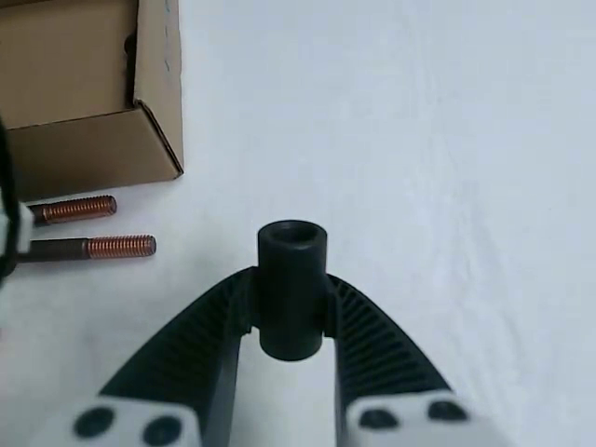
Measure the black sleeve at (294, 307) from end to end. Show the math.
Actual size ≈ 4.1 cm
Edge pixels: (294, 220), (294, 360)
Size in the image = 360 - 220 = 140 px
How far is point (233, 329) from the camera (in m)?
0.10
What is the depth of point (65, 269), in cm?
18.9
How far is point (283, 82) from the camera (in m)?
0.22
